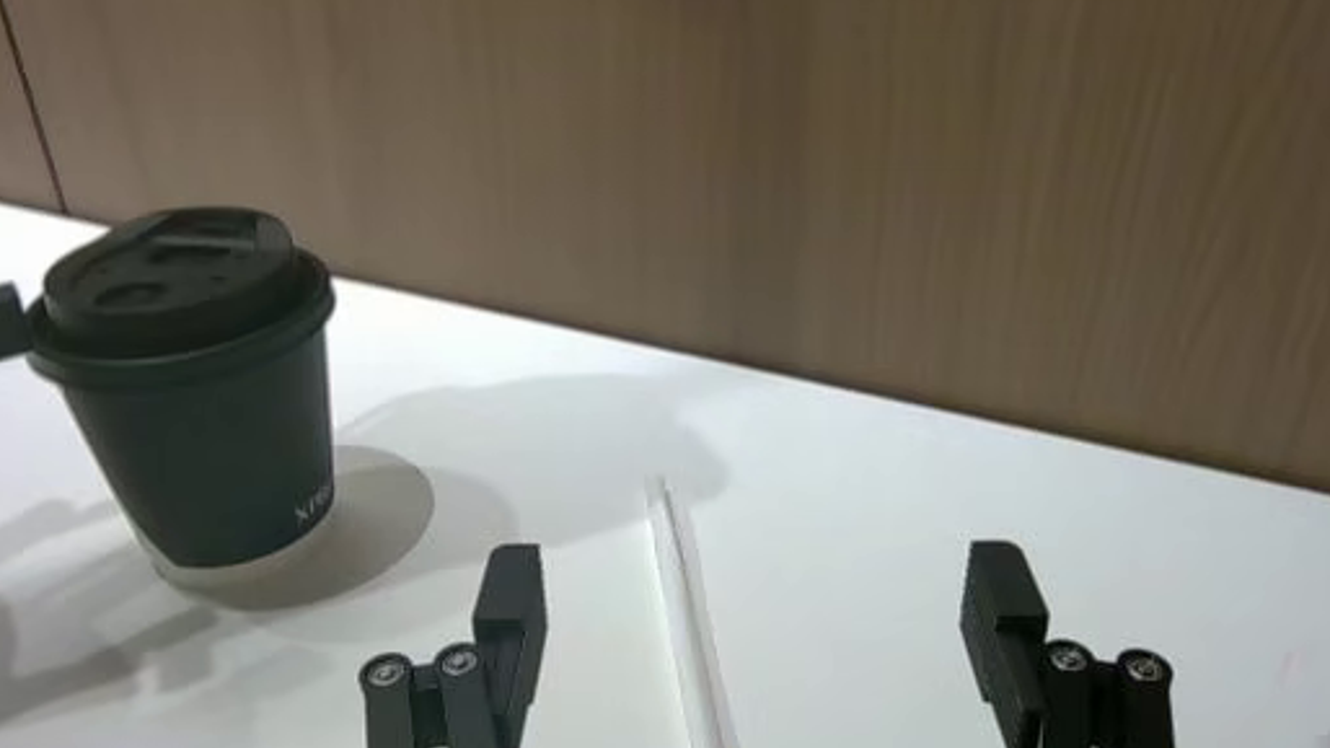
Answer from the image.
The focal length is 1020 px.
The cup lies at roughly 28.3 cm from the camera.
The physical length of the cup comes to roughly 11.7 cm.
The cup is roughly 8.2 cm across.
